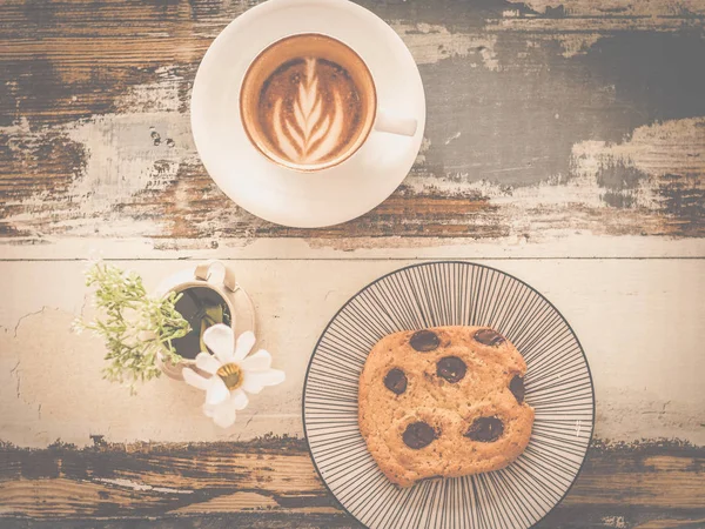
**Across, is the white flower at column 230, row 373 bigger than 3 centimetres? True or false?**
true

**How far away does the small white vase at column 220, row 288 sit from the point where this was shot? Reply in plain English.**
The range from the camera to the small white vase at column 220, row 288 is 54.6 centimetres.

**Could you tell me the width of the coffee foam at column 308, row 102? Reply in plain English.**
To grasp the coffee foam at column 308, row 102, the gripper must open about 7.7 centimetres.

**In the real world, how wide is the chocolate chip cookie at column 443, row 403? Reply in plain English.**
Side to side, the width of the chocolate chip cookie at column 443, row 403 is about 10.1 centimetres.

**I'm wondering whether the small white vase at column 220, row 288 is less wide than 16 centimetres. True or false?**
true

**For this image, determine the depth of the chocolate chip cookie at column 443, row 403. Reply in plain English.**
Relative to the camera, the chocolate chip cookie at column 443, row 403 sits at a depth of 56.4 centimetres.

